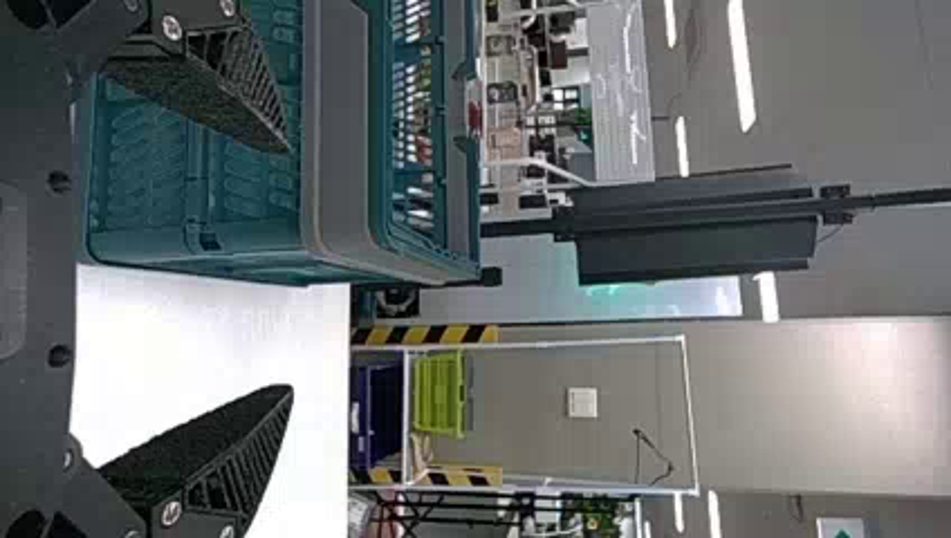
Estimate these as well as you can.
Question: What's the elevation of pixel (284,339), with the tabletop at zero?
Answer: Relative to the tabletop, the height of pixel (284,339) is 0.0 centimetres.

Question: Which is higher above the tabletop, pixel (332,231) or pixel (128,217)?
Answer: Of pixel (332,231) and pixel (128,217), pixel (332,231) is higher.

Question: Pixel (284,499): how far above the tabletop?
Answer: Measured up from the tabletop, pixel (284,499) is at 0.0 centimetres.

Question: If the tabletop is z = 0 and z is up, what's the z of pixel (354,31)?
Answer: Pixel (354,31) is 22.7 centimetres above the tabletop.

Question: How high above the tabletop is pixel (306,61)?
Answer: Measured up from the tabletop, pixel (306,61) is at 19.2 centimetres.

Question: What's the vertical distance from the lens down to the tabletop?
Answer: The camera is 37.8 centimetres above the tabletop.

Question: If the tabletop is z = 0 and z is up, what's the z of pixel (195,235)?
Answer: Relative to the tabletop, the height of pixel (195,235) is 11.1 centimetres.

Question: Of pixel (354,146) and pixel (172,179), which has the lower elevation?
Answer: The one that's lower is pixel (172,179).

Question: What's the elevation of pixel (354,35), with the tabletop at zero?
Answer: Pixel (354,35) is 22.7 centimetres above the tabletop.

